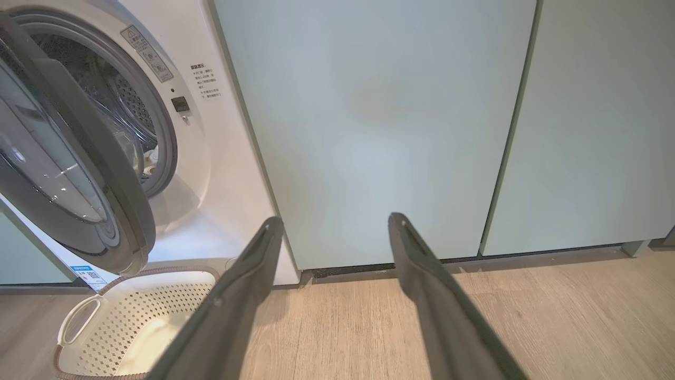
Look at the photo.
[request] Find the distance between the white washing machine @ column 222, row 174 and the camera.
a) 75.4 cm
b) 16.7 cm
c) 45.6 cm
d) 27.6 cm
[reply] c
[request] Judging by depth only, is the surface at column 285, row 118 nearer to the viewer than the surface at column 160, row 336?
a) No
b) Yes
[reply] b
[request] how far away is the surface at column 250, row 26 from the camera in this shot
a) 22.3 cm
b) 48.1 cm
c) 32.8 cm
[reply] c
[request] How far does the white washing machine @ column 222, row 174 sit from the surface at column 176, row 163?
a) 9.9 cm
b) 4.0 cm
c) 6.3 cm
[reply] a
